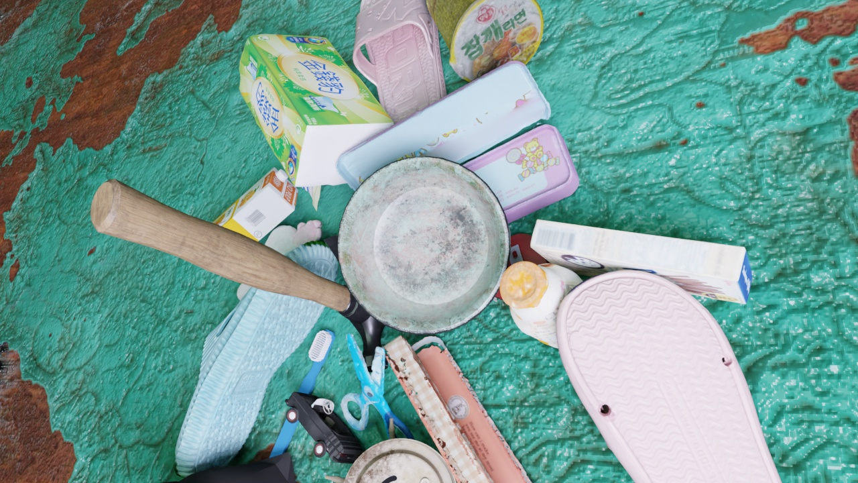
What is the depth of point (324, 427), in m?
0.575
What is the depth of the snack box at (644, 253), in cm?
47.2
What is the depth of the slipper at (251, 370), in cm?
63.1
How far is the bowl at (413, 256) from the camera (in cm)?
56.0
